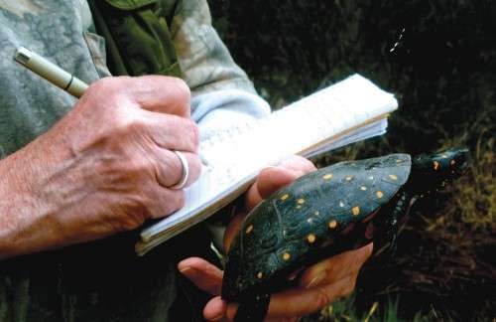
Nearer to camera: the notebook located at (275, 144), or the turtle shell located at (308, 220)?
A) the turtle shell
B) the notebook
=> A
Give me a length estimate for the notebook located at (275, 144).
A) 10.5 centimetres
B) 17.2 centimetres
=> B
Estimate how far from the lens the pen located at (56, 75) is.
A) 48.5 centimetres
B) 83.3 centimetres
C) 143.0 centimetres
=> A
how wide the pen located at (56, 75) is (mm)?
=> 9 millimetres
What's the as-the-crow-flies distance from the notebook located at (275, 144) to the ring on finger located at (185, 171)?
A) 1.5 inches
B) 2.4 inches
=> B
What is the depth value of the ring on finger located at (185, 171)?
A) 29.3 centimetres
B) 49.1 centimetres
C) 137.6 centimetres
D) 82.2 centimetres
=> B
